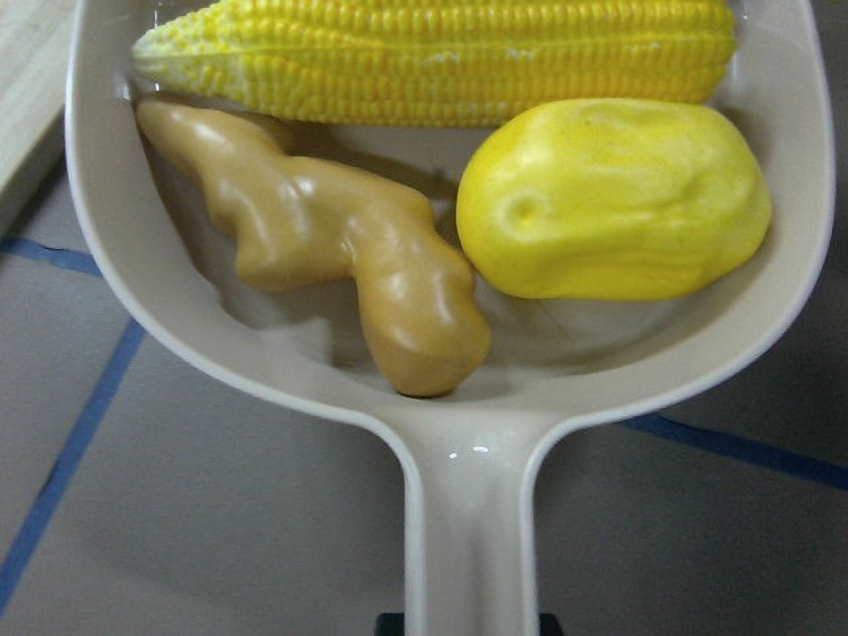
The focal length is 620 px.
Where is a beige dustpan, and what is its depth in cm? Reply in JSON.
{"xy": [472, 477], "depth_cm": 14.9}
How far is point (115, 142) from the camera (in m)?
0.18
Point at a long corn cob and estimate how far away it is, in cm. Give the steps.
Position in the image: (439, 58)
Edge pixels: (135, 64), (726, 64)
Size in pixels = 726 − 135 = 591 px
Actual size ≈ 18.0 cm
Depth = focal length × actual size / size in pixels = 620 × 18.0 / 591 = 18.9 cm
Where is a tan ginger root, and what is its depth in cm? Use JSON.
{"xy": [337, 252], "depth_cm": 18.5}
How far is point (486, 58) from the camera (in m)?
0.18
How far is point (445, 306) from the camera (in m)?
0.17
